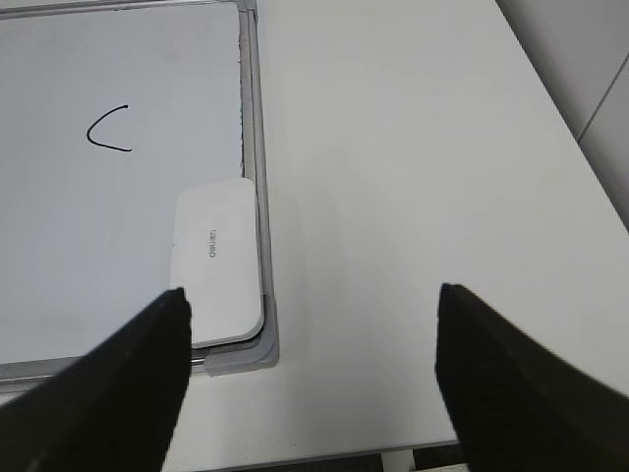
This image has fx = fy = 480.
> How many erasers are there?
There is one eraser.
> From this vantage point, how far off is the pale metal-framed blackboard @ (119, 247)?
38.0 centimetres.
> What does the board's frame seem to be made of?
Grey metal, probably aluminium.
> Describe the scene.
A framed whiteboard with a short dark curved mark lies on a white tabletop. A white rounded eraser rests near the board's lower right corner. Two blurry dark gripper fingers reach in from the bottom of the view.
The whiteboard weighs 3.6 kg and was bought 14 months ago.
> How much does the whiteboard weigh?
The whiteboard weighs 3.6 kg.
